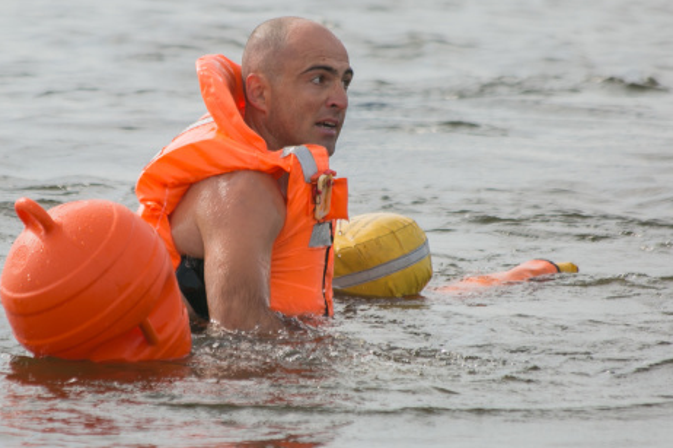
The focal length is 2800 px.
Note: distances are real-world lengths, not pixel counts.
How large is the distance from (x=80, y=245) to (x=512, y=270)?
207 inches

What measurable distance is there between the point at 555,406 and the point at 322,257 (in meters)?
2.19

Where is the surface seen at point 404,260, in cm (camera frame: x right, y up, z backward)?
(34, -18, -1400)

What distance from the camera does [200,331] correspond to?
11736 millimetres

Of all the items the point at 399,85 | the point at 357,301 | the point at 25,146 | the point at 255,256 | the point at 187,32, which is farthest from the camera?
the point at 187,32

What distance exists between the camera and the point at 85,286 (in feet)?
32.6

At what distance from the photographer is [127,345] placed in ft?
34.8

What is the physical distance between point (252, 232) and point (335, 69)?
111 centimetres

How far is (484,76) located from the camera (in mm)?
28514

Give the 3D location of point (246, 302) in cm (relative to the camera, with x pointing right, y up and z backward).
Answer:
(-35, -31, -1087)

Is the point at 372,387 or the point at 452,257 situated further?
the point at 452,257

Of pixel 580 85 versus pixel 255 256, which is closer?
pixel 255 256

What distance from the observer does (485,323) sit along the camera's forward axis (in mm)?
12943

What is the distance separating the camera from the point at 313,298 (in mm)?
11933

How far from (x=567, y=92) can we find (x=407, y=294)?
42.3 feet

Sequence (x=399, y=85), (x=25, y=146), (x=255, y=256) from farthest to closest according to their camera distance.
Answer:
(x=399, y=85) → (x=25, y=146) → (x=255, y=256)

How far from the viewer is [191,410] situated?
9.60 m

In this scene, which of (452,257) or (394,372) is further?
(452,257)

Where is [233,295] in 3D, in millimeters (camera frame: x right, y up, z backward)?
(-399, -277, -10871)

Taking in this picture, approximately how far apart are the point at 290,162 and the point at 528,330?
6.19 ft

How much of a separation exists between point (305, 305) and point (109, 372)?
1511 mm

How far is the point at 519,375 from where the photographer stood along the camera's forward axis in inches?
428

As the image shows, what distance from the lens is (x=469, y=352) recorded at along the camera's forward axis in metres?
11.7
